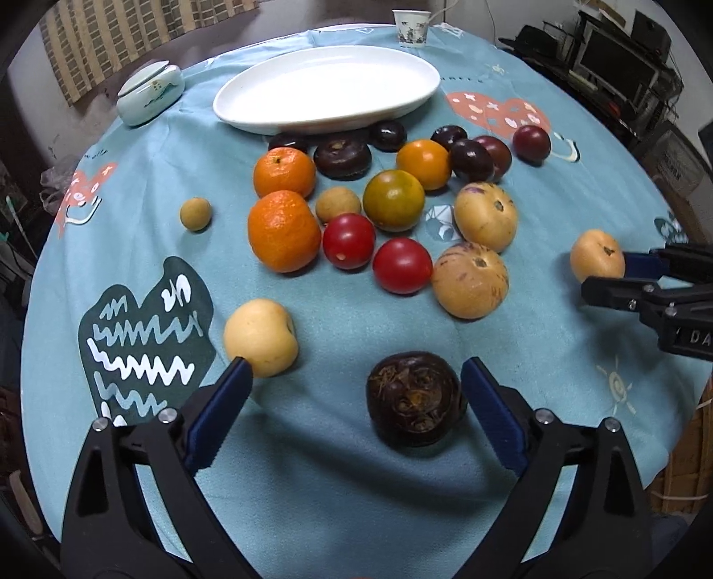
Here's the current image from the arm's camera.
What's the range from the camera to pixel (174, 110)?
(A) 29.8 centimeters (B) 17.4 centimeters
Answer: (A) 29.8 centimeters
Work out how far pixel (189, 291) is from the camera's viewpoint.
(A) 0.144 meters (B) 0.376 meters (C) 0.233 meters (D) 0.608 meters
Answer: (A) 0.144 meters
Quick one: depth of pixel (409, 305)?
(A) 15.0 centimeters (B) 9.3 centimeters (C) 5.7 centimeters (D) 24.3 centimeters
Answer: (A) 15.0 centimeters
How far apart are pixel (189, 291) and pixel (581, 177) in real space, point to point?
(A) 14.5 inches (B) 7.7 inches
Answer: (A) 14.5 inches
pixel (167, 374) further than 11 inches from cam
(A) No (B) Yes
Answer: (A) No
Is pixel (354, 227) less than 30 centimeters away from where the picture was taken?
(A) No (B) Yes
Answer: (B) Yes
